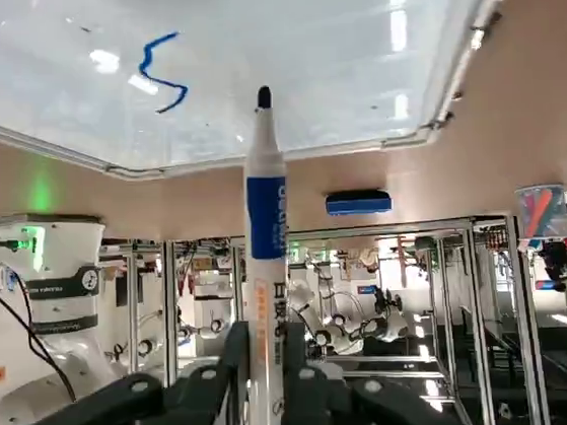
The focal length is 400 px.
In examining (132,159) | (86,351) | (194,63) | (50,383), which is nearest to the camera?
(194,63)

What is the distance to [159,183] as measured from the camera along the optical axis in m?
0.480

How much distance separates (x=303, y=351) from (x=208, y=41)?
0.135 meters

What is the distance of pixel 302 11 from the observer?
0.156m

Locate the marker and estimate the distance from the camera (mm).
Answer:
[266, 238], 134 mm

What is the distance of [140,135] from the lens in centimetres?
28.8

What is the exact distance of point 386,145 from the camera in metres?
0.335

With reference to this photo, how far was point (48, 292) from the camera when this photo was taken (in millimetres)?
709

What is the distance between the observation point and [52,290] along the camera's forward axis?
0.710 meters

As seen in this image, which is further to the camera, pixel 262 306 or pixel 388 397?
pixel 262 306

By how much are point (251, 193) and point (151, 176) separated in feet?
0.942

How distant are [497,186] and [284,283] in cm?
63.9

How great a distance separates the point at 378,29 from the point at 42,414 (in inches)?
29.53

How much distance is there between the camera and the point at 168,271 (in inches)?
58.74

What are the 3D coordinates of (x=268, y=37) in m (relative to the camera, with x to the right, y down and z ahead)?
(-0.007, -0.077, 0.173)

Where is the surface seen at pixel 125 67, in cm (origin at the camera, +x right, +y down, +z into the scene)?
(-7.6, -7.0, 19.0)

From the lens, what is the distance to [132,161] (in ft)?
1.152

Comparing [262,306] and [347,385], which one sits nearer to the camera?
[347,385]
